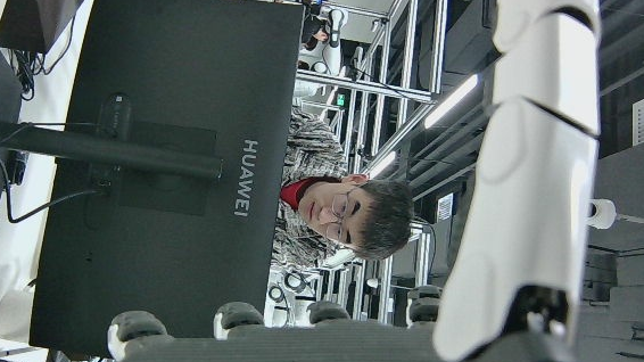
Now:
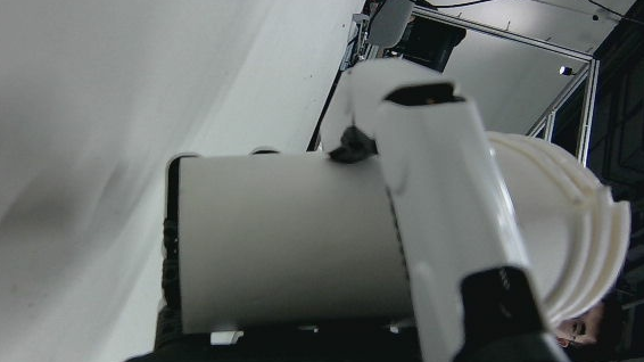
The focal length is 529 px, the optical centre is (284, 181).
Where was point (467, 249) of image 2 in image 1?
moved
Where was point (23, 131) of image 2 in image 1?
out of view
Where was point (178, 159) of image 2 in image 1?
out of view
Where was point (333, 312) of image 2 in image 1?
out of view
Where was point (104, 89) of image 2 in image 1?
out of view
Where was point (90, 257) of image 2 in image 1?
out of view
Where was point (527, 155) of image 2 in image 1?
out of view
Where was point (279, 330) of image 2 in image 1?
out of view
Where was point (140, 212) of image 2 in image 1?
out of view
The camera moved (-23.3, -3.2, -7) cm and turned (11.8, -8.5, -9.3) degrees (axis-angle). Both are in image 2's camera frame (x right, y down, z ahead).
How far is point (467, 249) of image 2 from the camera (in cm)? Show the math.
Same point in image 1: it moved, so can't triangulate
Estimated depth ≈ 7.7 cm
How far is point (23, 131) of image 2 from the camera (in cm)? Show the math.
Same point in image 1: out of view, so can't triangulate
Estimated depth ≈ 14.2 cm
